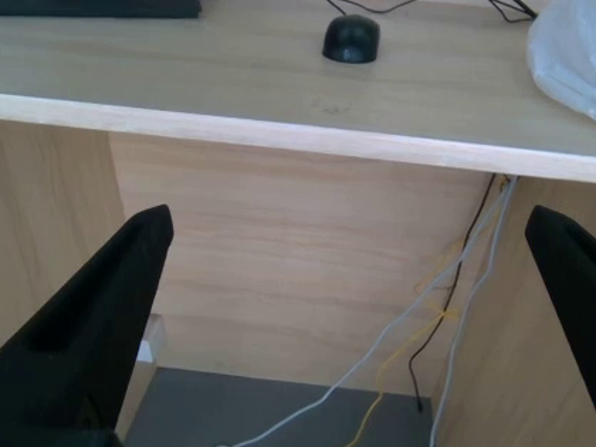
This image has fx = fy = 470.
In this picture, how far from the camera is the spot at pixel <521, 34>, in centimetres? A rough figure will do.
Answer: approximately 53cm
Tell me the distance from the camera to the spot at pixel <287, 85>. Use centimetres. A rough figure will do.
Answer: approximately 34cm
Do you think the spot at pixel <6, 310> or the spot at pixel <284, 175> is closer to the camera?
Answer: the spot at pixel <6, 310>
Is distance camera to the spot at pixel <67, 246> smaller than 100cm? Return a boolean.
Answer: true
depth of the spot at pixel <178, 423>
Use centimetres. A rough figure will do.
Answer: approximately 108cm
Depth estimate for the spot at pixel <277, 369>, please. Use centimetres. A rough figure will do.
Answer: approximately 114cm
